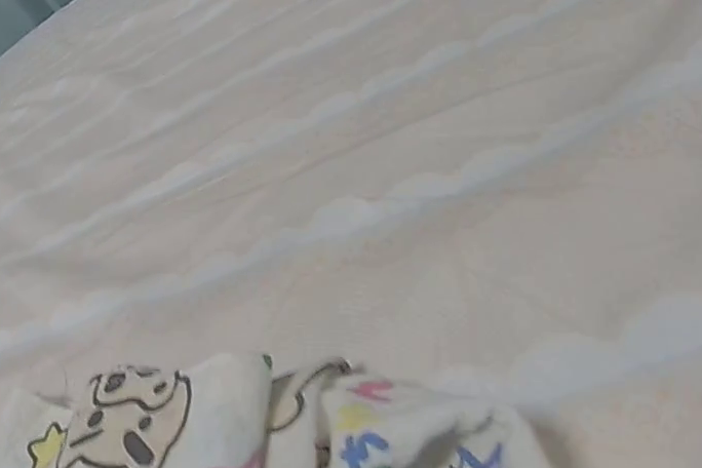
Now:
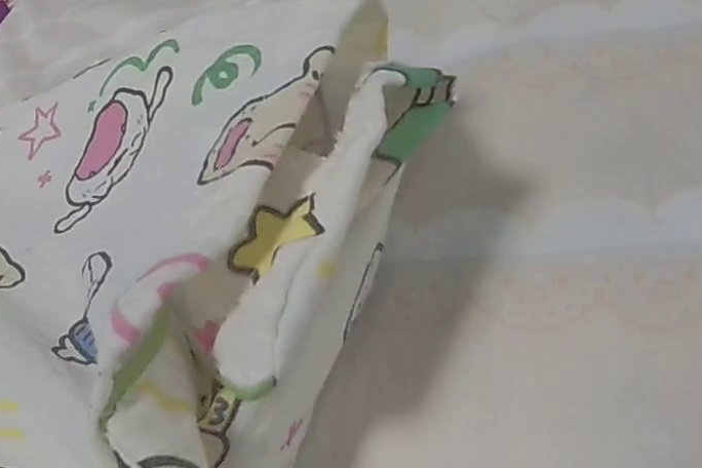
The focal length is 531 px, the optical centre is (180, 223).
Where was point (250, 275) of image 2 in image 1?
moved
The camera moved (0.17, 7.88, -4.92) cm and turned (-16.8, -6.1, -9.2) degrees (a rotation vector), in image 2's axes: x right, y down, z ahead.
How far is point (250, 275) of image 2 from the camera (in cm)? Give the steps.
Match in image 1: it moved, so can't triangulate
Estimated depth ~ 9.2 cm
